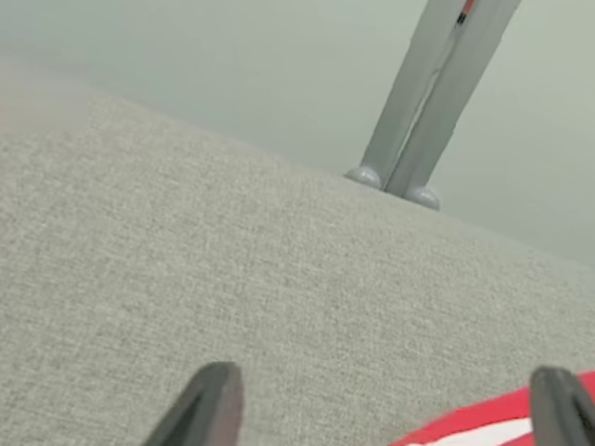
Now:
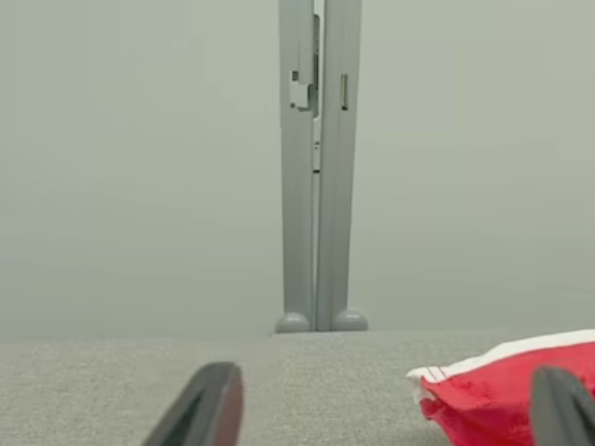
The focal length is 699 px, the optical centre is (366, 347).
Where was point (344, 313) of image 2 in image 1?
[420, 190]
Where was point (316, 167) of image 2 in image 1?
[464, 15]
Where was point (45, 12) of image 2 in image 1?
out of view
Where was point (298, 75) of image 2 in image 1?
out of view
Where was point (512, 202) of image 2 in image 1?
out of view
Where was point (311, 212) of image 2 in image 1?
[437, 65]
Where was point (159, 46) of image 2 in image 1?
out of view
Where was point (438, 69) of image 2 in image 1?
out of view
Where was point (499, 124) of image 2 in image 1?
out of view
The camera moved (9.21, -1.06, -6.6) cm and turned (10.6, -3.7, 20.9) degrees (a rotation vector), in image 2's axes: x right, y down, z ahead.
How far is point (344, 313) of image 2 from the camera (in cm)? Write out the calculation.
In image 1: (420, 190)
Lens distortion: small
Corrected for the turn = (420, 190) rotated by (-10.6, 3.7, -20.9) degrees = (427, 302)
Parallax in x = 427 − 344 = 83 px
Pixels from centre = 427 − 366 = 61 px
Depth = (focal length × move right − pixels from centre × move ahead) ÷ parallax = (699 × 9.21 − 61 × (-6.6)) ÷ 83 = (6437.79 − (-402.6)) ÷ 83 = 6840.39 ÷ 83 = 82.4 cm
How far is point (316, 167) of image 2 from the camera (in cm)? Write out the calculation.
In image 1: (464, 15)
Lens distortion: small
Corrected for the turn = (464, 15) rotated by (-10.6, 3.7, -20.9) degrees = (406, 139)
Parallax in x = 406 − 316 = 90 px
Pixels from centre = 406 − 366 = 40 px
Depth = (focal length × move right − pixels from centre × move ahead) ÷ parallax = (699 × 9.21 − 40 × (-6.6)) ÷ 90 = (6437.79 − (-264)) ÷ 90 = 6701.79 ÷ 90 = 74.5 cm
